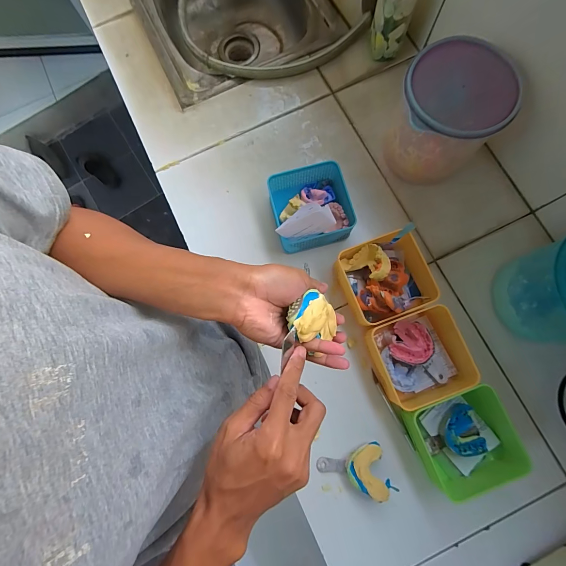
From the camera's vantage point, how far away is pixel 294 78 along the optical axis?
0.629m

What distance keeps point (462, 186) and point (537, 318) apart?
0.272m

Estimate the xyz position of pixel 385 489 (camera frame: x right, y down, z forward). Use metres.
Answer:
(0.152, 0.308, 0.447)

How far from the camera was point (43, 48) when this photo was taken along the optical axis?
4.916ft

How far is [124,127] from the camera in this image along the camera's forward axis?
1508mm

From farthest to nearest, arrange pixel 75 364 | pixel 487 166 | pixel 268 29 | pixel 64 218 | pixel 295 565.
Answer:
1. pixel 295 565
2. pixel 268 29
3. pixel 487 166
4. pixel 64 218
5. pixel 75 364

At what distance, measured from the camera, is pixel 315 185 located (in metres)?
0.553

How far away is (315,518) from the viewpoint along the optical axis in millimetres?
497

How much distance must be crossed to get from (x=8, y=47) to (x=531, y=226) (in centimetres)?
235.0

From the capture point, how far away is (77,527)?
16.2 centimetres

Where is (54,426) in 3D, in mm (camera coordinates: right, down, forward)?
(-124, 77, 162)

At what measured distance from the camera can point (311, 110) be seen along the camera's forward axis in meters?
0.615

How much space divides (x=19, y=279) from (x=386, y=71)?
0.722 m

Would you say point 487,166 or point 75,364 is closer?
point 75,364

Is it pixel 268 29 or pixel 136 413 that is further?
pixel 268 29

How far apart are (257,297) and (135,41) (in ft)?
2.423

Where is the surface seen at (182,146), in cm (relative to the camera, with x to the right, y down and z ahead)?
(-20.2, -27.4, 60.4)

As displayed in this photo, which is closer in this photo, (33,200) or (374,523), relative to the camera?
(33,200)

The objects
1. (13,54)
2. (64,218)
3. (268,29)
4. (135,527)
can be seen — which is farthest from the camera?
(13,54)

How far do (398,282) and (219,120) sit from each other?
474 mm

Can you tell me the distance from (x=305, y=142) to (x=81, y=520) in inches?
24.45

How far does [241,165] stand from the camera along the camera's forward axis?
60.2cm

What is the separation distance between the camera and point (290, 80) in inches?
24.79
